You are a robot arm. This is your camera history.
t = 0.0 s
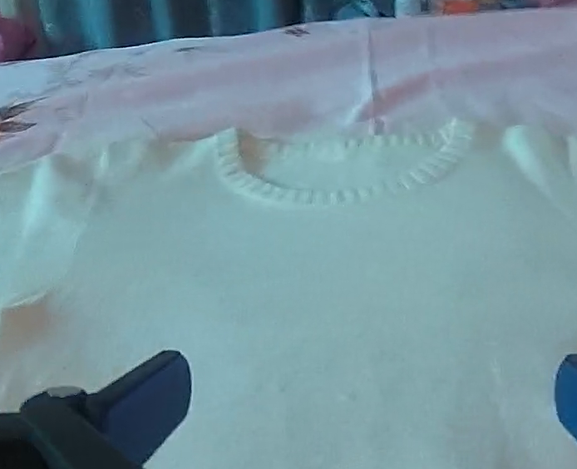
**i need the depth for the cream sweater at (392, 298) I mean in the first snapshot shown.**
30.7 centimeters

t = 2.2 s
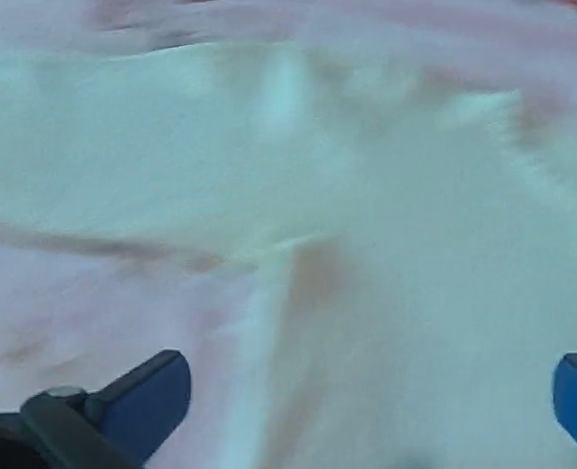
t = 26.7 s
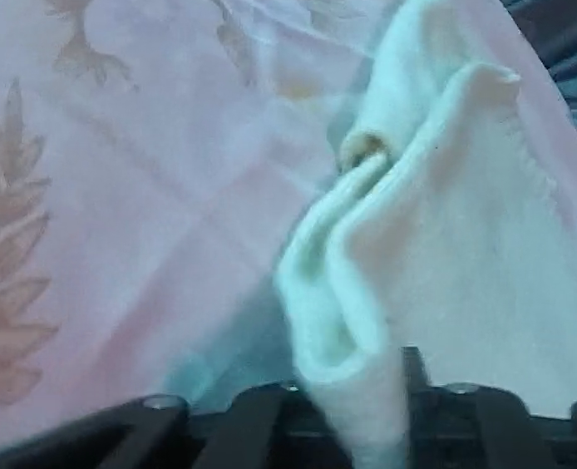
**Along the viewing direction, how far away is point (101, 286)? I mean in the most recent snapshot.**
8.8 centimeters

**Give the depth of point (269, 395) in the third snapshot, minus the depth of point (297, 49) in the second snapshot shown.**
-25.5 centimeters

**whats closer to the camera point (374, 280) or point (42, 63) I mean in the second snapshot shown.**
Point (374, 280)

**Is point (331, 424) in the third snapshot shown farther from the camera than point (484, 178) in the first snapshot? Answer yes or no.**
No

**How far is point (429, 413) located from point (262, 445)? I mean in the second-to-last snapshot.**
6.5 centimeters

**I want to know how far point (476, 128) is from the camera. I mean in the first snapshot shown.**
42.2 centimeters

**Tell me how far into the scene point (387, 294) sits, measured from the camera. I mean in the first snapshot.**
30.9 centimeters

